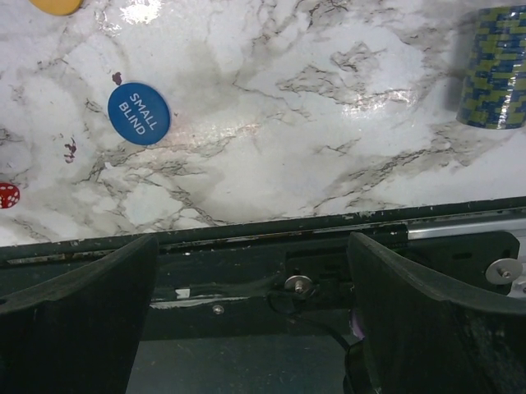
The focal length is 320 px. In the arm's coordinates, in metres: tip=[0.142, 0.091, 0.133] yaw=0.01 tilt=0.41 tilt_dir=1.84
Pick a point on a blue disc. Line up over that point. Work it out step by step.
Blue disc: at (137, 110)
Spot straight below the gripper: (275, 153)
Gap right in the picture ≈ -0.107 m
Gap up in the picture ≈ 0.035 m
Picture right, in the arm's axes = (cos(yaw), sin(yaw)) = (cos(0.01), sin(0.01)) = (1.000, 0.010)
Picture up, in the arm's axes = (-sin(yaw), cos(yaw)) = (-0.010, 1.000)
Move = gap right · picture right + gap up · picture up = -0.107 · (1.000, 0.010) + 0.035 · (-0.010, 1.000) = (-0.107, 0.034) m
New position = tip + move = (0.142, 0.091) + (-0.107, 0.034) = (0.035, 0.125) m
Length of the move = √((-0.107)² + 0.034²) = 0.112 m
Already lined up (within 0.02 m)? 0.112 ≥ 0.02, so no
